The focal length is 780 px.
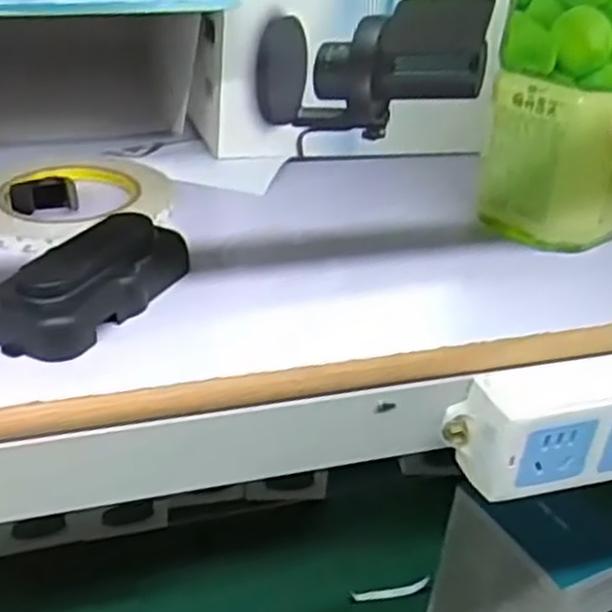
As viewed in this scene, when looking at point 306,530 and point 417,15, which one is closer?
point 417,15

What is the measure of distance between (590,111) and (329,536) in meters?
0.798

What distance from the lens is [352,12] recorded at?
48.4cm

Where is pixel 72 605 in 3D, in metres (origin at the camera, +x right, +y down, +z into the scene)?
(-0.340, 0.436, 1.088)

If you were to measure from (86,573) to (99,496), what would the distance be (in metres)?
0.746

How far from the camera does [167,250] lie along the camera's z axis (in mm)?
372

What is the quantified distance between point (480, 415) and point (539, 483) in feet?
0.139

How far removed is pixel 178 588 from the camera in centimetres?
111.0

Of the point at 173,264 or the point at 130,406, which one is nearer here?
the point at 130,406

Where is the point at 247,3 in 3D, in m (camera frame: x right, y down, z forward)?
(-0.036, -0.179, 0.464)

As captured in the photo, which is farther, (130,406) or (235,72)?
(235,72)

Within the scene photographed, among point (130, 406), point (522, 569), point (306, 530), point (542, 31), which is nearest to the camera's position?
point (130, 406)

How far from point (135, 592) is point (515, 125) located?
931mm

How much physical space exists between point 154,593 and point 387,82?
2.832ft

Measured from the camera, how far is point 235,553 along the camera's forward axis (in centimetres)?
110.3

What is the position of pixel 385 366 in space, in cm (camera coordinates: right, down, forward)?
(3.3, 2.5, 32.9)

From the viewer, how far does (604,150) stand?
398 mm

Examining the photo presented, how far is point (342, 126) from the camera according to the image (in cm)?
51.9

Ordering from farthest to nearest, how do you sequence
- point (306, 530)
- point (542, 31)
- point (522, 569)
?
point (306, 530) > point (522, 569) > point (542, 31)

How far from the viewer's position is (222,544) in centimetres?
110.6

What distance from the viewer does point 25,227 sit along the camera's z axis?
1.331 feet

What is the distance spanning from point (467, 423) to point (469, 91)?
26.4 centimetres

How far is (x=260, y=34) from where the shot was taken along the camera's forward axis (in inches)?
18.75
